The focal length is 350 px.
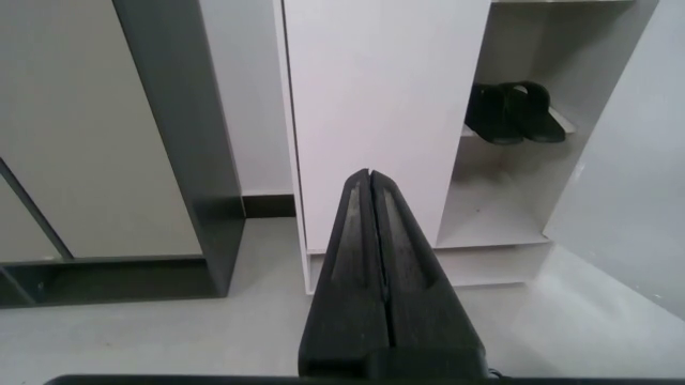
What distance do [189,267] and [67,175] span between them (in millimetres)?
296

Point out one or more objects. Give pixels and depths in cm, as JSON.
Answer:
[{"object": "dark grey cabinet", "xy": [183, 139], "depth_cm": 55.7}]

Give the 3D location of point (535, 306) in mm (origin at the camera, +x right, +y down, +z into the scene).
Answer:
(406, 224, 720)

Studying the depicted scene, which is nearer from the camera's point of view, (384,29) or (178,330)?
(384,29)

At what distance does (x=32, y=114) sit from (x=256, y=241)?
1.642 ft

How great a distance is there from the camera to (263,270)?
79.5cm

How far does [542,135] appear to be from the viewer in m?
0.557

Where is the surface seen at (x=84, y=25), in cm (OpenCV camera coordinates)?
(-30.5, -20.7, 40.5)

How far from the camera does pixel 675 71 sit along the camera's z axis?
0.445 m

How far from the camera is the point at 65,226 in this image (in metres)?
0.584

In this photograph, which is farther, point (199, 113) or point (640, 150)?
point (199, 113)

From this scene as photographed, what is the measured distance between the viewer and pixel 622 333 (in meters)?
0.684

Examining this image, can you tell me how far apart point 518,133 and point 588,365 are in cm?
45.7

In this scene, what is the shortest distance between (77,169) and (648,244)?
2.894 feet

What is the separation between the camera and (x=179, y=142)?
54.3 centimetres

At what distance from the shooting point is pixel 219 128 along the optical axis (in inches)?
29.09

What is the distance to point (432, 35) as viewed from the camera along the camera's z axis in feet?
1.411

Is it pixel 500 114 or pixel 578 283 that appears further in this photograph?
pixel 578 283
